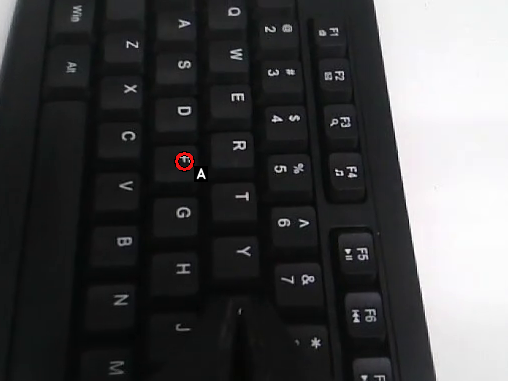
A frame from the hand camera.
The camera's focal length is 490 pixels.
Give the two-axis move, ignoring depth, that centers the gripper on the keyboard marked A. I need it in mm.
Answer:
left 17, up 34
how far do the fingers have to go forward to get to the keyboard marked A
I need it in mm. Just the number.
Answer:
61
